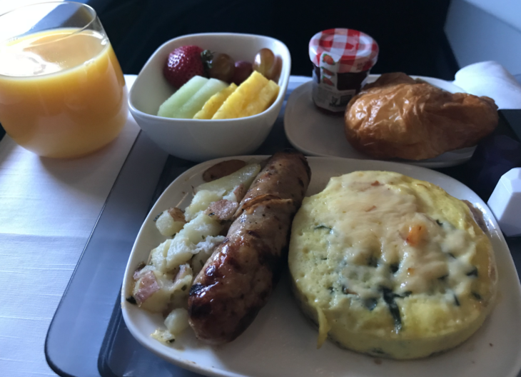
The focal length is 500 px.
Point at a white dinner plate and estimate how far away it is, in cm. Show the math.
Location: (332, 135)
Edge pixels: (284, 122), (474, 146)
Size in the image = √((474 - 284)² + (146 - 122)²) = 192 px
Physical size ≈ 12.1 cm
Depth = focal length · physical size / size in the image = 500 · 12.1 / 192 = 31.5 cm
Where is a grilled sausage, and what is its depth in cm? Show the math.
Location: (250, 253)
Edge pixels: (205, 341), (298, 153)
Size in the image = √((298 - 205)² + (341 - 153)²) = 210 px
Physical size ≈ 9.1 cm
Depth = focal length · physical size / size in the image = 500 · 9.1 / 210 = 21.7 cm
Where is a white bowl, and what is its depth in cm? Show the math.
Location: (205, 130)
Edge pixels: (140, 126), (290, 68)
Size in the image = √((290 - 140)² + (126 - 68)²) = 161 px
Physical size ≈ 9.1 cm
Depth = focal length · physical size / size in the image = 500 · 9.1 / 161 = 28.3 cm
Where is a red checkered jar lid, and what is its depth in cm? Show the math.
Location: (343, 51)
Edge pixels: (309, 47), (377, 53)
Size in the image = √((377 - 309)² + (53 - 47)²) = 68 px
Physical size ≈ 4.3 cm
Depth = focal length · physical size / size in the image = 500 · 4.3 / 68 = 31.6 cm
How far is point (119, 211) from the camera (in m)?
0.273
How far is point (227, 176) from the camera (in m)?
0.270
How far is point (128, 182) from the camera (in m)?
0.290
